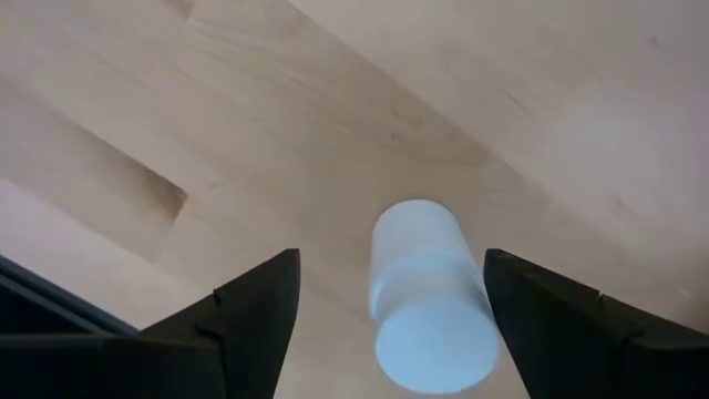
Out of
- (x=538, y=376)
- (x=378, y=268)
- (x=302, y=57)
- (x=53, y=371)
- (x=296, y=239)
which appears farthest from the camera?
(x=296, y=239)

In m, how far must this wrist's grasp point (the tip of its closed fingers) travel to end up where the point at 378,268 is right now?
0.015

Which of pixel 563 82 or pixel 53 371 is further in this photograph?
pixel 563 82

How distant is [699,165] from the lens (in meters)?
0.145

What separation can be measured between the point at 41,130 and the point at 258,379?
173 mm

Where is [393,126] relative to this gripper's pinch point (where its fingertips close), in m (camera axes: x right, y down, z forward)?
(0.006, -0.049, 0.042)

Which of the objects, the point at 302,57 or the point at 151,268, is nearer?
the point at 302,57

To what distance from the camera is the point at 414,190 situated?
0.160 meters

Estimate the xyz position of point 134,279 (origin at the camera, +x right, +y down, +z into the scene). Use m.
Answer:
(-0.120, 0.044, 0.191)

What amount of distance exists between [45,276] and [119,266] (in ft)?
0.153

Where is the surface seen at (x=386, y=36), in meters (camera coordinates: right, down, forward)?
(0.012, -0.064, 0.139)

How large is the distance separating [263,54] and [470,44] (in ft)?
0.273

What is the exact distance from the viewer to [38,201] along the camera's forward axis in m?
0.179

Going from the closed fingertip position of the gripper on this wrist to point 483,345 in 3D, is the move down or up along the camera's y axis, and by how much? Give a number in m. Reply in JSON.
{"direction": "down", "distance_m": 0.022}

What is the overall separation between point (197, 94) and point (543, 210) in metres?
0.160

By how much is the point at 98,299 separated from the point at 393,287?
0.184 meters

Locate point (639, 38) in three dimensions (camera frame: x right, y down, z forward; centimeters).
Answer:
(10.6, -6.0, 13.1)

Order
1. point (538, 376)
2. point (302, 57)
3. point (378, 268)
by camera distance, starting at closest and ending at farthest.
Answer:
point (538, 376), point (378, 268), point (302, 57)

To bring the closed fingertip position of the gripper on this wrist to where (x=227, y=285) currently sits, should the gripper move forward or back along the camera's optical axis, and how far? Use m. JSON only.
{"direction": "back", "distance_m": 0.032}

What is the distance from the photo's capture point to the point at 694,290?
6.46 inches

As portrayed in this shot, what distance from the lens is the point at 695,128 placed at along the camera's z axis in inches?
5.52

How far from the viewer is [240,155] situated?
0.529 ft

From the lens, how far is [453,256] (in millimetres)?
115

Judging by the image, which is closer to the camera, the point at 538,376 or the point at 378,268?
the point at 538,376

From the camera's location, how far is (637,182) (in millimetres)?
150

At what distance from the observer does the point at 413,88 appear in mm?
145

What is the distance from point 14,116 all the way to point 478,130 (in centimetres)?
21.2
